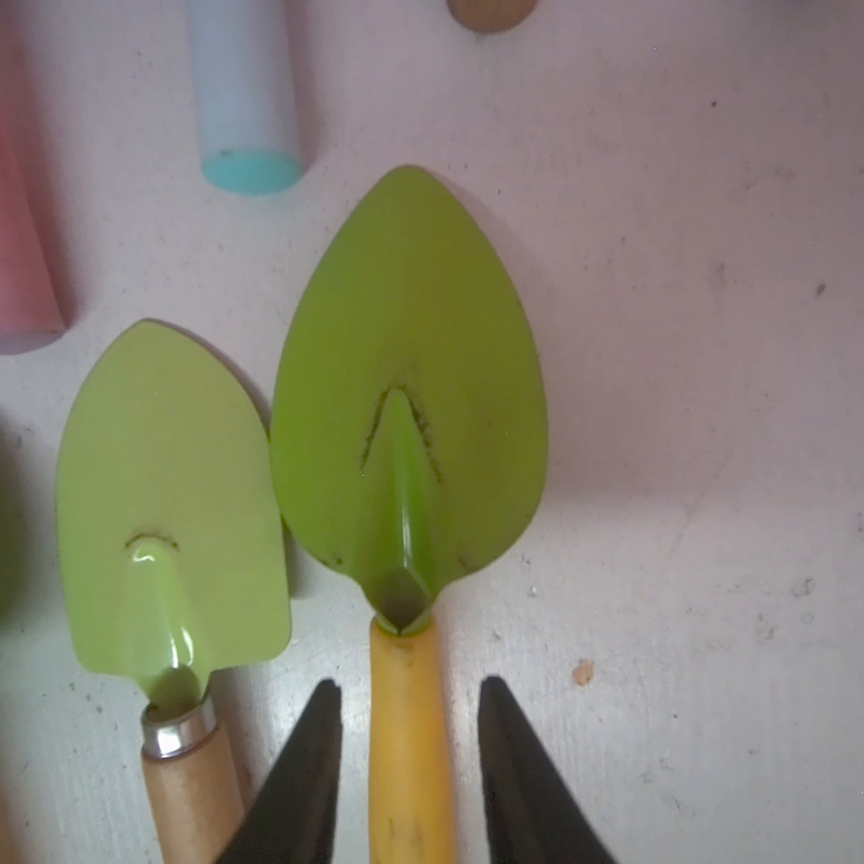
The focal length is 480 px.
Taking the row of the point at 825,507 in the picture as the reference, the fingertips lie below it.
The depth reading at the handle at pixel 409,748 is 12 centimeters.
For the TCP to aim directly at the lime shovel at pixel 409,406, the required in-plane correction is 0 centimeters to the left and 4 centimeters up.
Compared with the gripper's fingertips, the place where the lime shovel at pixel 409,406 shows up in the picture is higher.
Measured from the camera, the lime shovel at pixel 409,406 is 12 centimeters away.
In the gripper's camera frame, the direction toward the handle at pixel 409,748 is down.
